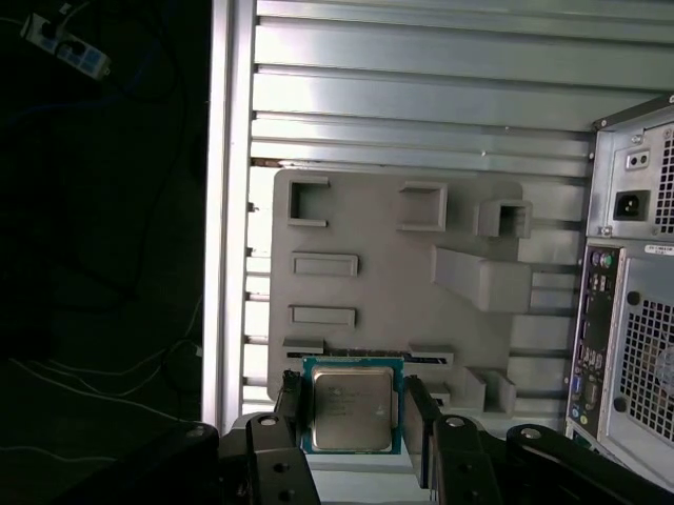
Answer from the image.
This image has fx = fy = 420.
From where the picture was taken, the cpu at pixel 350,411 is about 15.2 cm away.
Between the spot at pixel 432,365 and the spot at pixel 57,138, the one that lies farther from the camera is the spot at pixel 57,138.
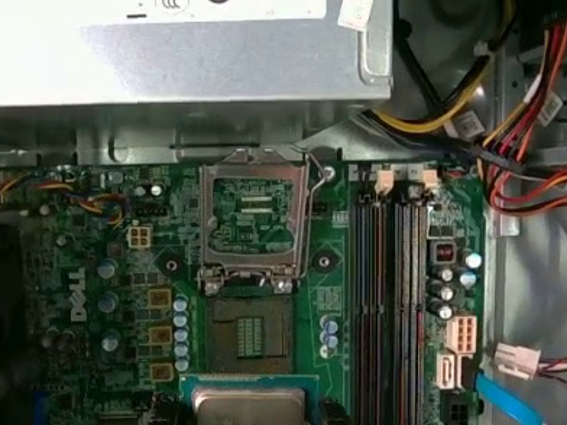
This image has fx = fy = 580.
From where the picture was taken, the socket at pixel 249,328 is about 28.1 cm away.
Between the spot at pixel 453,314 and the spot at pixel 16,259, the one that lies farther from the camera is the spot at pixel 453,314.
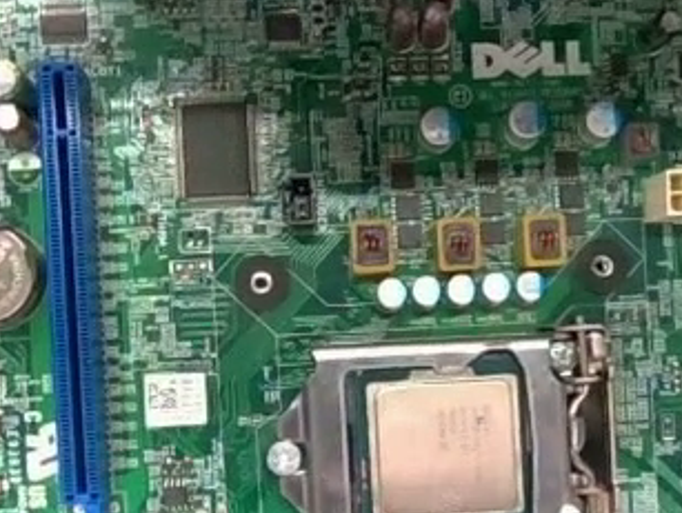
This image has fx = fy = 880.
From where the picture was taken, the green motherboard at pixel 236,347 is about 19.0 cm away.
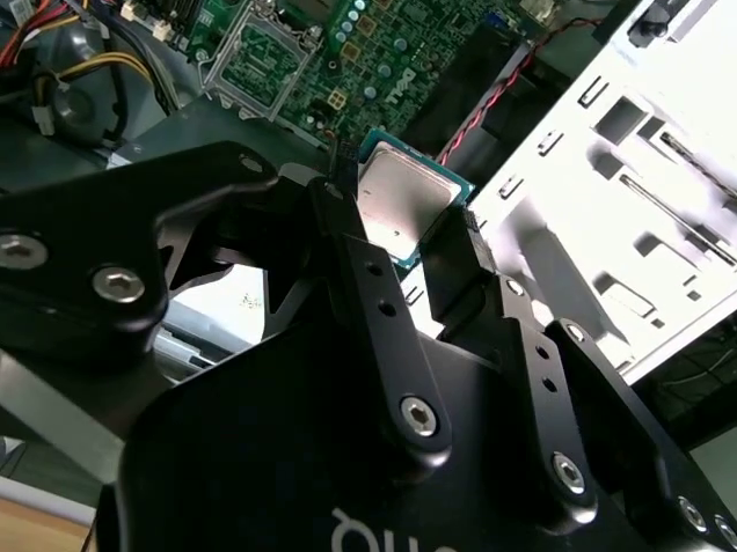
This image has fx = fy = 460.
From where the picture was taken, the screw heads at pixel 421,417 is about 6.9 cm away.
